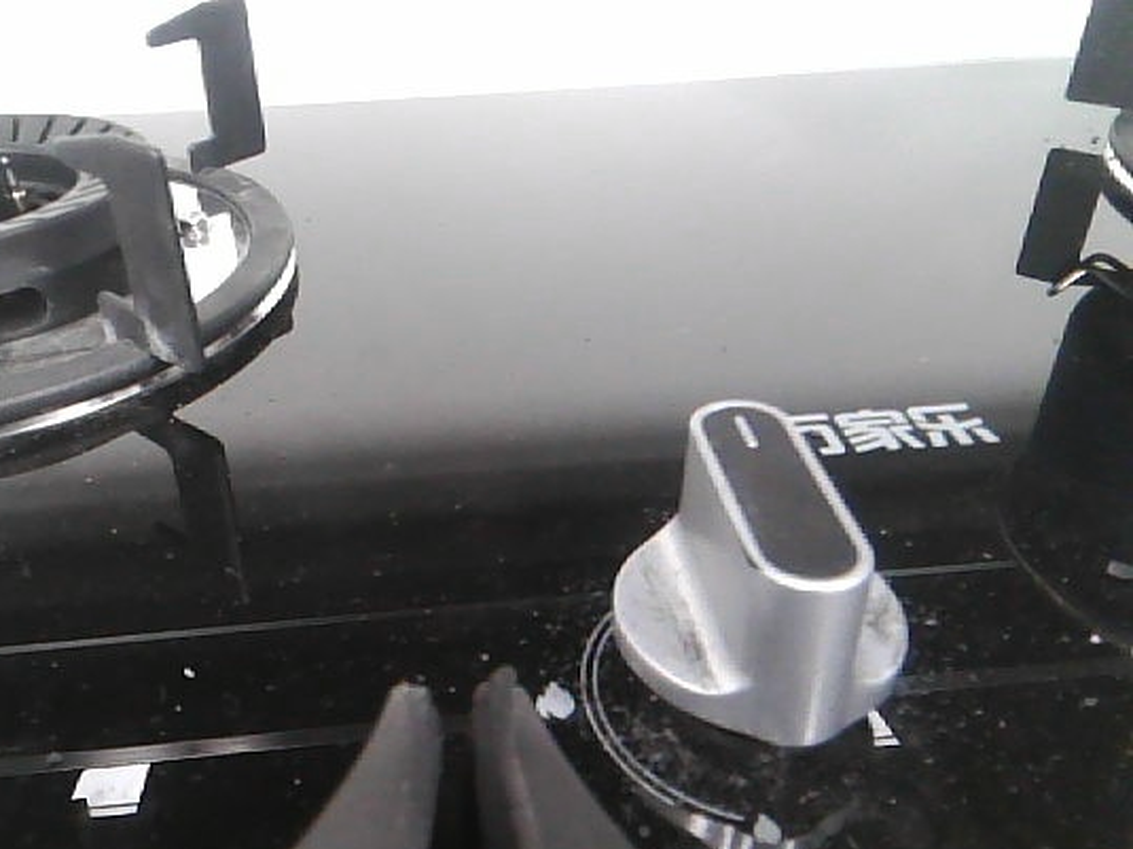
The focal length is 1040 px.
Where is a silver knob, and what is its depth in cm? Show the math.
Location: (759, 619)
Opposite edges: (712, 723), (827, 476)
Size in the image = √((827 − 712)² + (723 − 476)²) = 272 px
True size ≈ 3.9 cm
Depth = focal length × true size ÷ size in the image = 1040 × 3.9 ÷ 272 = 14.9 cm
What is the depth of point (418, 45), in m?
0.55
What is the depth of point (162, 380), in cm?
26.5
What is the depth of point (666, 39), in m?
0.57
